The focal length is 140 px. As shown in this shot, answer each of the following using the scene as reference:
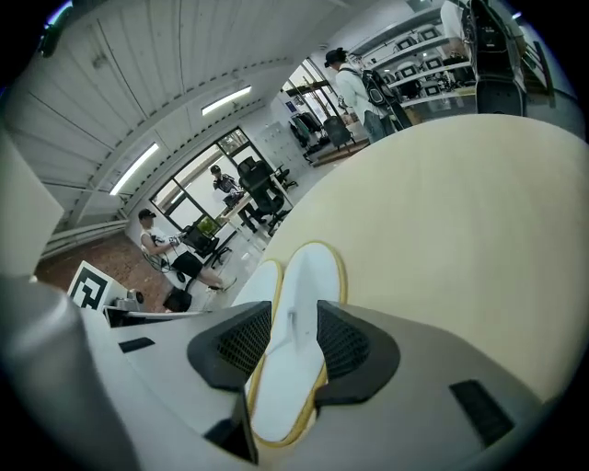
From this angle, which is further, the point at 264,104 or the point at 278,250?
the point at 264,104

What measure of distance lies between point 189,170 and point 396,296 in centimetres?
476.8

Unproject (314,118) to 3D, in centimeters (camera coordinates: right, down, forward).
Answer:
(88.9, -419.5, 430.1)

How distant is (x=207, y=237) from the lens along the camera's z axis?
10.385 ft

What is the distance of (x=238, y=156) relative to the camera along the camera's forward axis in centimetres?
395.1

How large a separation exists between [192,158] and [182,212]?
1593 mm

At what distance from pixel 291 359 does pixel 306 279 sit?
0.10 meters

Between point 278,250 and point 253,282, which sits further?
point 278,250

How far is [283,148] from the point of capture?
158.95 inches

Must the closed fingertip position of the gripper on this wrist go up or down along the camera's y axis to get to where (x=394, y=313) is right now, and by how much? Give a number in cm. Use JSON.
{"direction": "down", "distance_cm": 3.0}

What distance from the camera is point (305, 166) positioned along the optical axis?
4.50 metres

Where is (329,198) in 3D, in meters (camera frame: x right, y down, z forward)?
(0.110, -0.093, 0.381)

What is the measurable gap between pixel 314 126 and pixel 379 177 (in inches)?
213.98

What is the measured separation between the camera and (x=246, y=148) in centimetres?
399.5

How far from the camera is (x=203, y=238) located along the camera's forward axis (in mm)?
3103

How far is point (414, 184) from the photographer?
0.673 ft

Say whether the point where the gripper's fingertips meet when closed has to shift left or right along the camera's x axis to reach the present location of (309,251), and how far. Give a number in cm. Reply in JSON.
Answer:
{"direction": "right", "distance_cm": 4.1}

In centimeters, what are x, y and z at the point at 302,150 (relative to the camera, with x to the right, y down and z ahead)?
(42.9, -289.8, 458.5)

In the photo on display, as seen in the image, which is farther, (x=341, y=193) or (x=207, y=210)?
(x=207, y=210)

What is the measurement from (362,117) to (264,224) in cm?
255.5

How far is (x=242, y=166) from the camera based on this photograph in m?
1.70

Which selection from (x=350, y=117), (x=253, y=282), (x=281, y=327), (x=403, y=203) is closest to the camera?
(x=281, y=327)

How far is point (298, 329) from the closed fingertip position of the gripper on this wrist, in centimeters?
7.4

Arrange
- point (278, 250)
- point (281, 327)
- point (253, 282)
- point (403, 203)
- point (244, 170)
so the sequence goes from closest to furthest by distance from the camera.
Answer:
point (281, 327) → point (403, 203) → point (253, 282) → point (278, 250) → point (244, 170)

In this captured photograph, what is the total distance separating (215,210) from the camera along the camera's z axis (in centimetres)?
389.0

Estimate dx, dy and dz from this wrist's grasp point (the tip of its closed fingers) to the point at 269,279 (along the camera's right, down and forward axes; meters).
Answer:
(-0.032, 0.037, 0.142)

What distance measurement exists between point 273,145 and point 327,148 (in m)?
1.73
